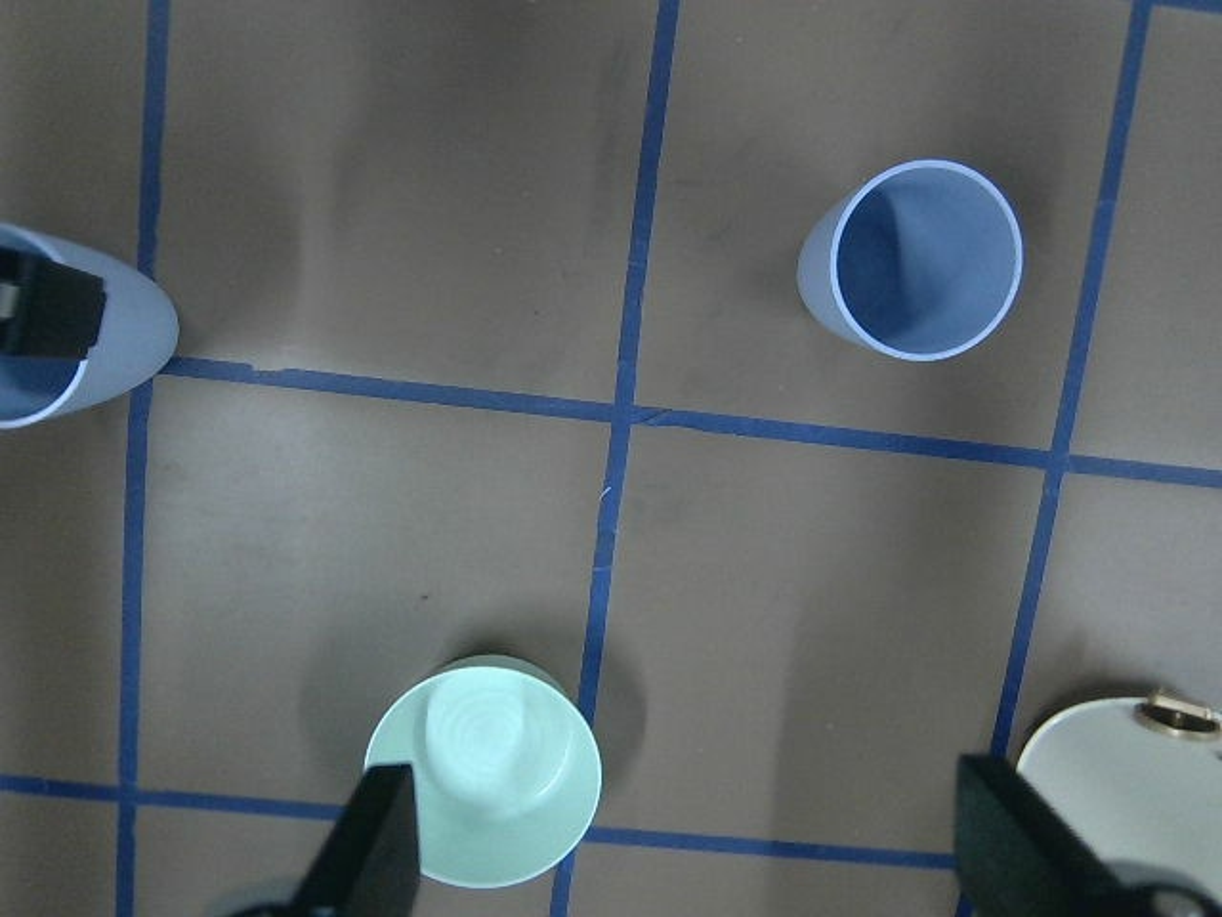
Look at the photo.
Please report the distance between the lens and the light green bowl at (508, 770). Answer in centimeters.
49.2 centimetres or so.
